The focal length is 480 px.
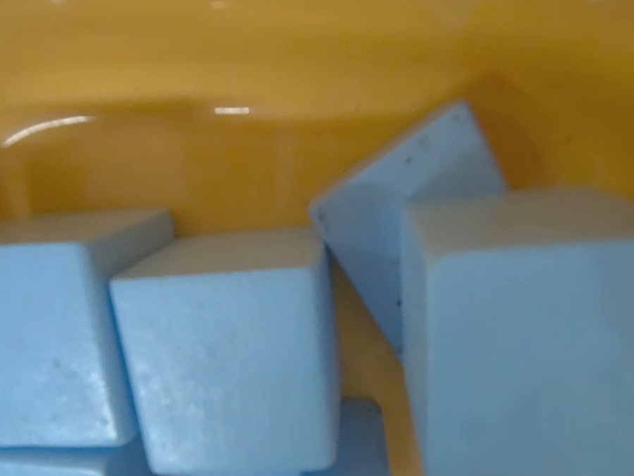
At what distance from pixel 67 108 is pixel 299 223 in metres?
0.04

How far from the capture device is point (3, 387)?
72 millimetres

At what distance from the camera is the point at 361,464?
7.8 cm

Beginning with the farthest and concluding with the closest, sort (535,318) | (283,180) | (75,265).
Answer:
(283,180) > (75,265) > (535,318)

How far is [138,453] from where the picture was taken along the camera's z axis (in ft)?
0.27

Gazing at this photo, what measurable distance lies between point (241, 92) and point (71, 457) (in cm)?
6.3

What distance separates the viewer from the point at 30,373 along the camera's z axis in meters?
0.07

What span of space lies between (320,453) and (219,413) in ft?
0.05

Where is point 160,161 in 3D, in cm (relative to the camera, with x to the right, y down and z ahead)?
(-2.9, -1.3, 9.3)

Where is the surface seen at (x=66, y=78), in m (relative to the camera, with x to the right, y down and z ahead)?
(-0.042, -0.025, 0.085)

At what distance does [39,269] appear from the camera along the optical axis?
0.07m

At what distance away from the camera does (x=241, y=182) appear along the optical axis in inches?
3.65

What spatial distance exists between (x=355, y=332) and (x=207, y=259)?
3.6 cm

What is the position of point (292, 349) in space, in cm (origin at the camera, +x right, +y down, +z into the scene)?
(-0.3, 1.4, 6.4)

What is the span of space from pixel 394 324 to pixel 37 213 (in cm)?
7.1

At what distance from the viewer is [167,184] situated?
0.09m

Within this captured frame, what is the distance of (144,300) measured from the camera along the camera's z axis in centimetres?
6.6

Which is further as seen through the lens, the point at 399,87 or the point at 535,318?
the point at 399,87

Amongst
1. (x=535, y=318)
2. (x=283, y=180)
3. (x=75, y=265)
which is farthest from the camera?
(x=283, y=180)

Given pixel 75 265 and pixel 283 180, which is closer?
pixel 75 265

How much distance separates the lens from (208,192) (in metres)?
0.09

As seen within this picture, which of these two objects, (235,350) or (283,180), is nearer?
(235,350)

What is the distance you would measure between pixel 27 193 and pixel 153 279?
4.8 centimetres
